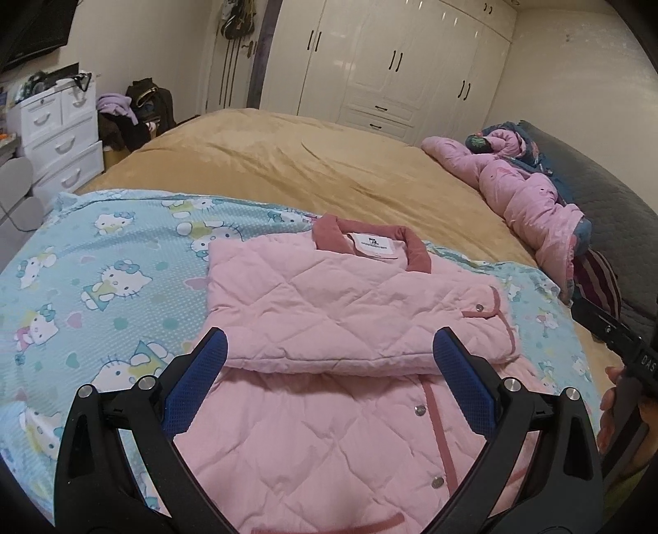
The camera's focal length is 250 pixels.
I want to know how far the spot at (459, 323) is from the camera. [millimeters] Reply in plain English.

Seen from the camera, the spot at (459, 323) lies at a depth of 308 mm.

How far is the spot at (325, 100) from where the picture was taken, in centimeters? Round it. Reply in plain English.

From the lens, the spot at (325, 100) is about 211 cm away.

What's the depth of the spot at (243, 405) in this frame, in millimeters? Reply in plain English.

The camera is separated from the spot at (243, 405) by 210 mm.

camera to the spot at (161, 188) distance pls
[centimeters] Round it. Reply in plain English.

From the viewpoint of this photo, the spot at (161, 188) is 49 cm away.

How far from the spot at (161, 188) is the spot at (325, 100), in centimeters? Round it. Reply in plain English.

The real-world distance between the spot at (325, 100) and the spot at (161, 188) is approximately 216 cm.

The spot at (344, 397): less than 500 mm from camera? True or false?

true

